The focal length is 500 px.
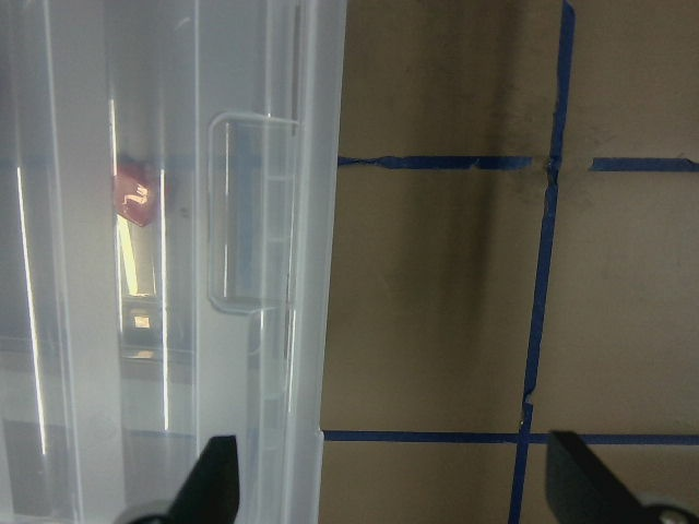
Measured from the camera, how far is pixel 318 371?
0.243m

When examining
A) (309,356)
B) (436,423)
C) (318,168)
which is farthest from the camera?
(436,423)

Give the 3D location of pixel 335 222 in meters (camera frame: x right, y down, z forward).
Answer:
(-0.016, -0.029, 0.402)

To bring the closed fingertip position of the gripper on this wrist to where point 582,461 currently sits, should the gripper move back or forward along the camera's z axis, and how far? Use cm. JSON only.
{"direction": "back", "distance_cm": 3.4}

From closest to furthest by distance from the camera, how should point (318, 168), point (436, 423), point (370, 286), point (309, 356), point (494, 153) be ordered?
1. point (318, 168)
2. point (309, 356)
3. point (494, 153)
4. point (370, 286)
5. point (436, 423)

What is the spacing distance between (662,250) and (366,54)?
0.916 feet

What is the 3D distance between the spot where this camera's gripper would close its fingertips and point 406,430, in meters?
0.304

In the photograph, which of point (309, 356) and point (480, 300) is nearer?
point (309, 356)

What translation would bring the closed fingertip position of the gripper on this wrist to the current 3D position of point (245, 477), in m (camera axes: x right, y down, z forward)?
(-0.068, 0.053, 0.101)

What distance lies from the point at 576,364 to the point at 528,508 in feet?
0.489

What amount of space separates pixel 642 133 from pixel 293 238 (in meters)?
0.299

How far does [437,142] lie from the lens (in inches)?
15.15

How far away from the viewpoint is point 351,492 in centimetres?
46.3

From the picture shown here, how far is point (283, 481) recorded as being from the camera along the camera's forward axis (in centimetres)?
25.8

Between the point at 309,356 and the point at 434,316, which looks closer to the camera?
the point at 309,356

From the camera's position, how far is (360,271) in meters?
0.411

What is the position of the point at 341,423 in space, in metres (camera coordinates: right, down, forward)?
(-0.013, 0.145, 0.445)

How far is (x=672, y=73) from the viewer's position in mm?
369

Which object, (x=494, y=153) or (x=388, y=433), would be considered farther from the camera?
(x=388, y=433)

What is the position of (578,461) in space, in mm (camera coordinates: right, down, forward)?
(55, 51, 126)

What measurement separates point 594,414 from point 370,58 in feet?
1.156

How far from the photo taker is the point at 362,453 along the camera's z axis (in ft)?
1.485

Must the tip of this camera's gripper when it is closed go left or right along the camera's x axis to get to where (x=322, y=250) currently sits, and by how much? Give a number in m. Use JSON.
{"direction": "left", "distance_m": 0.026}

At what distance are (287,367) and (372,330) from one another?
0.614 ft

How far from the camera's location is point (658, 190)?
39.0 centimetres

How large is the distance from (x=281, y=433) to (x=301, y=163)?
0.440ft

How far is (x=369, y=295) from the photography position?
0.416 metres
